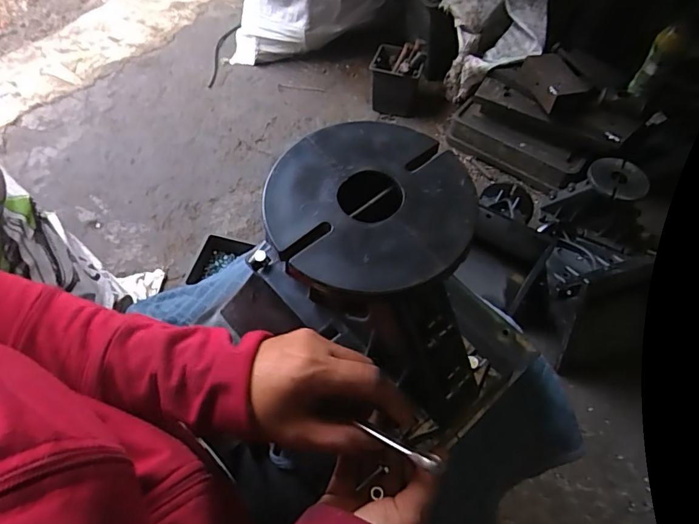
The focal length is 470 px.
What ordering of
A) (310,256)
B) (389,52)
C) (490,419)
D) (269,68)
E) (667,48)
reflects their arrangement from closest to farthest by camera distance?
1. (310,256)
2. (490,419)
3. (667,48)
4. (389,52)
5. (269,68)

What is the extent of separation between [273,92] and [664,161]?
1010 millimetres

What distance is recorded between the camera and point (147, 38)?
1.533 m

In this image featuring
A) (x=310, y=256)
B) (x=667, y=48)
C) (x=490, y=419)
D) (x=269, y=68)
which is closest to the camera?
(x=310, y=256)

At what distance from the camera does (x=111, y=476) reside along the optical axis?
0.197 metres

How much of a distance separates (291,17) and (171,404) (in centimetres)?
130.7

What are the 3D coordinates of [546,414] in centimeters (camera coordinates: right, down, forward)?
(19.0, 14.7, 45.5)

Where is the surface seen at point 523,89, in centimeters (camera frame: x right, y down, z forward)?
(41.5, -41.2, 112.8)

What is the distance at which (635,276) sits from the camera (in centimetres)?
76.7

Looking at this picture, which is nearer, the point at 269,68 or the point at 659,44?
the point at 659,44

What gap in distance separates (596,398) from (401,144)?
0.789m

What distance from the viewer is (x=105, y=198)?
44.32 inches

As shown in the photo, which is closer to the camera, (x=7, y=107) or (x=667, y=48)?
(x=667, y=48)

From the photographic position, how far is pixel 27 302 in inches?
13.25

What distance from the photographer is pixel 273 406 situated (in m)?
0.295

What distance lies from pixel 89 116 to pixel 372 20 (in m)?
0.871

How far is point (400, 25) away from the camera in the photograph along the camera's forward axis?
1.443 metres

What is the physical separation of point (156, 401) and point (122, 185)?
0.985m

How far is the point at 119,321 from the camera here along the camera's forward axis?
0.340m

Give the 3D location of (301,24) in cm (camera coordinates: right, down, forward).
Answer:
(-13.5, -67.5, 134.3)

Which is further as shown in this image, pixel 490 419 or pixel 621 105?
pixel 621 105

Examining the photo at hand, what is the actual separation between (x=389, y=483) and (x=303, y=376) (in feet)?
0.403

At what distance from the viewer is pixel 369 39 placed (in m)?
1.482
